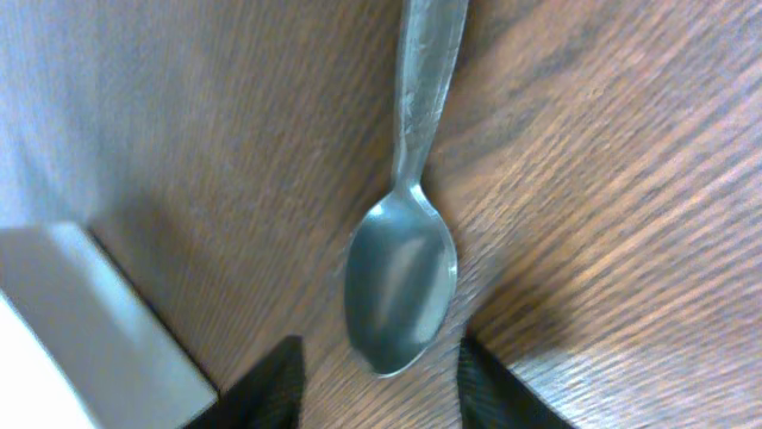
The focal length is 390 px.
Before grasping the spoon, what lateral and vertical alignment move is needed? Move 0.2 inches right and 1.0 inches up.
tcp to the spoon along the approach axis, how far The spoon: 0.2 inches.
